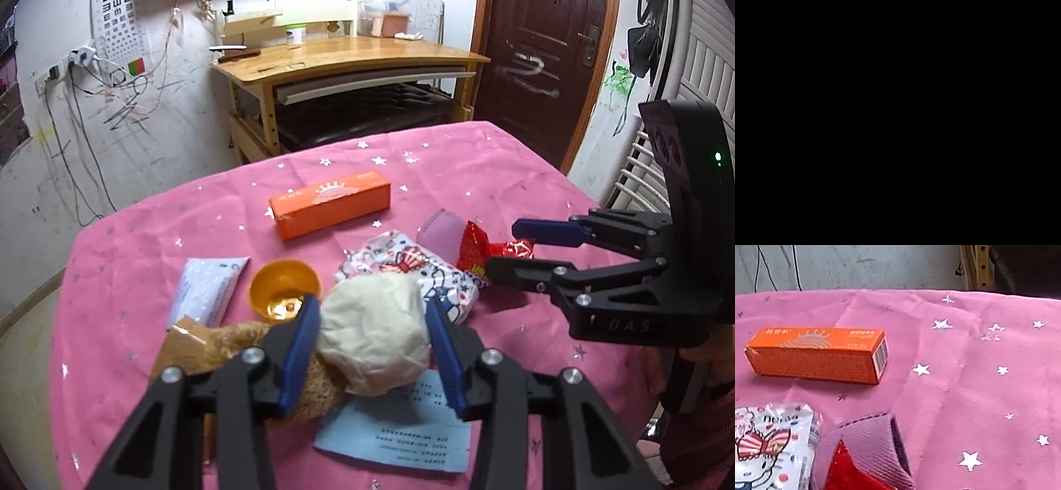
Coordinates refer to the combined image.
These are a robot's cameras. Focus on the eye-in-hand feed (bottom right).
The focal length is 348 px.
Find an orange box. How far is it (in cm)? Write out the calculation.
Pixel: (817, 357)
Endpoints: (814, 380), (818, 327)
Size in the image = √((818 - 814)² + (380 - 327)²) = 53 px
Real size ≈ 3.4 cm
Distance from the camera = focal length · real size / size in the image = 348 · 3.4 / 53 = 22.3 cm
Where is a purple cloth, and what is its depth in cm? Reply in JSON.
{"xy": [874, 444], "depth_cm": 15.5}
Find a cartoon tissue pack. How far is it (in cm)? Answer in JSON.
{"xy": [755, 478], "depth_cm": 14.7}
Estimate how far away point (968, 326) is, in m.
0.233
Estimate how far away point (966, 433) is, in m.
0.170
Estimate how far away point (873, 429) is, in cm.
16.1
